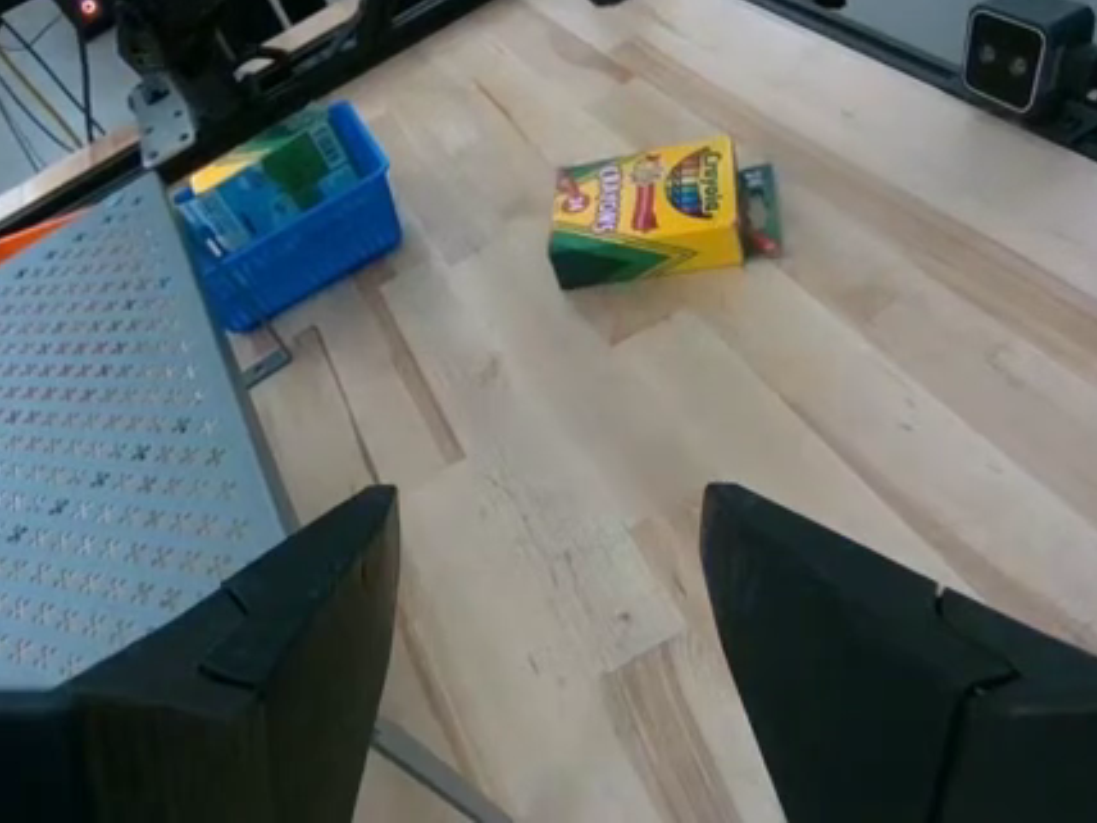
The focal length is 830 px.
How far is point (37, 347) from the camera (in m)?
0.334
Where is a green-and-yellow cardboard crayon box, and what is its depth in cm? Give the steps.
Position in the image: (644, 206)
Opposite edges: (553, 225), (735, 200)
Apparent size = sqrt((735 - 553)^2 + (225 - 200)^2) = 184 px
Physical size ≈ 9.2 cm
Distance = focal length * physical size / apparent size = 830 * 9.2 / 184 = 41.5 cm
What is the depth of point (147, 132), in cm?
73.8
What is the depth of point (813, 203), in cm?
42.3
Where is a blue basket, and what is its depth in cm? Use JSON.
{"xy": [308, 255], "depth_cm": 50.1}
